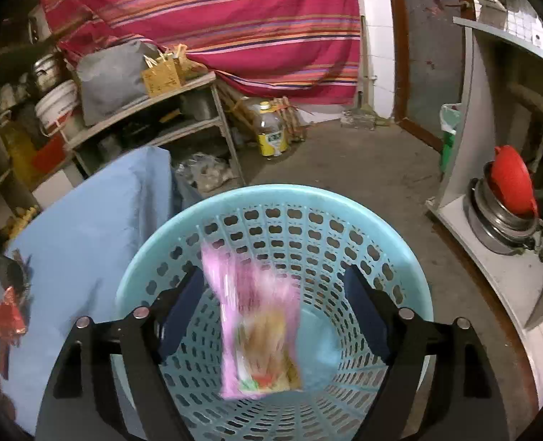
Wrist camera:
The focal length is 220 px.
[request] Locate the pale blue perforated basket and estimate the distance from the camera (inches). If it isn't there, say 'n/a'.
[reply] (x=271, y=213), 9.4 inches
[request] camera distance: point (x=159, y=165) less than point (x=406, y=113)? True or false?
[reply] true
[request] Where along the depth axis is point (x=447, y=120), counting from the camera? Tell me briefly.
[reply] 22.2 inches.
